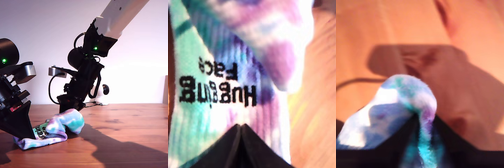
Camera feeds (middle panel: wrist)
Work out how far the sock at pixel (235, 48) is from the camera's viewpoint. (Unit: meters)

0.120 m

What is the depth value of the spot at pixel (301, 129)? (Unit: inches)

5.4 in

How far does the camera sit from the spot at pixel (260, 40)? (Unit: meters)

0.103 m

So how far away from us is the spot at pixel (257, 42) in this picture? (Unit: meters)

0.105 m

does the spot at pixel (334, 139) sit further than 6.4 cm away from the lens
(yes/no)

yes

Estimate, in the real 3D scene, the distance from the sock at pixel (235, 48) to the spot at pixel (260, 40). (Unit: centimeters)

2.1 cm

